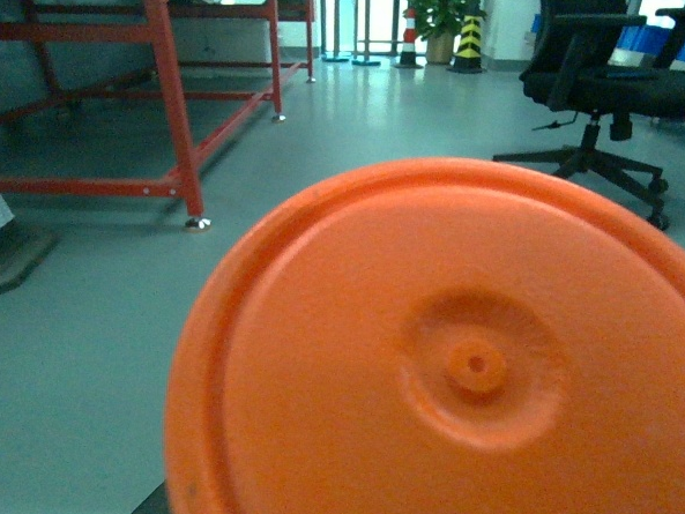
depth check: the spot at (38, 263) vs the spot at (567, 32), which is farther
The spot at (567, 32).
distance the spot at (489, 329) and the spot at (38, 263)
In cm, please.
145.8cm.
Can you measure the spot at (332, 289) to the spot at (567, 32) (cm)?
173.4cm.
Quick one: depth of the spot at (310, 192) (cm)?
8.6cm.
